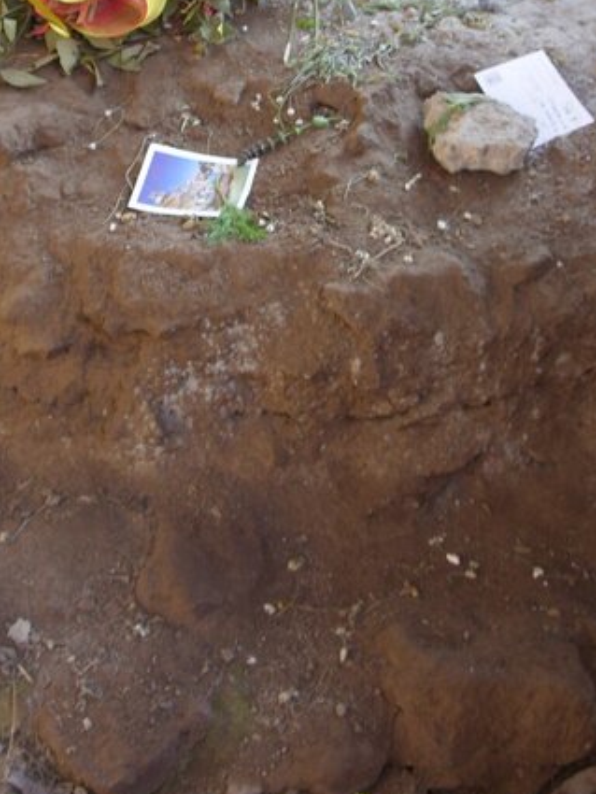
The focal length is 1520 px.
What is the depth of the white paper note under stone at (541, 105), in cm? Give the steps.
Endpoints: (507, 60), (564, 138)
Physical size ~ 17.2 cm
Apparent size = sqrt((564 - 507)**2 + (138 - 60)**2) = 97 px
Depth = focal length * physical size / apparent size = 1520 * 17.2 / 97 = 269.5 cm
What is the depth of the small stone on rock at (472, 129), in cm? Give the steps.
Endpoints: (423, 133), (536, 133)
Physical size ~ 19.4 cm
Apparent size = 536 - 423 = 113 px
Depth = focal length * physical size / apparent size = 1520 * 19.4 / 113 = 261.0 cm
